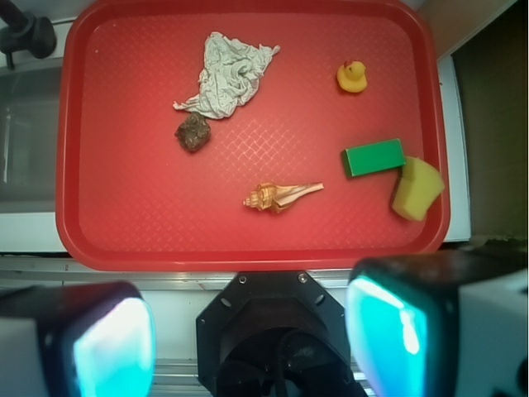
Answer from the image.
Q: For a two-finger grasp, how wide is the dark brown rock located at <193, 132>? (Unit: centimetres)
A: 3.6 centimetres
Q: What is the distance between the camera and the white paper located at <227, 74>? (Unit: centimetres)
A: 28.2 centimetres
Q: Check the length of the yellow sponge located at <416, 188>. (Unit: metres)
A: 0.062 metres
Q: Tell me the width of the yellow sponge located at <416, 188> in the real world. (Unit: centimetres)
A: 4.2 centimetres
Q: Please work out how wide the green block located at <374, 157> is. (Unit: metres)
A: 0.029 metres
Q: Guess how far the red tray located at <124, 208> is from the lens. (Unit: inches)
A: 10.9 inches
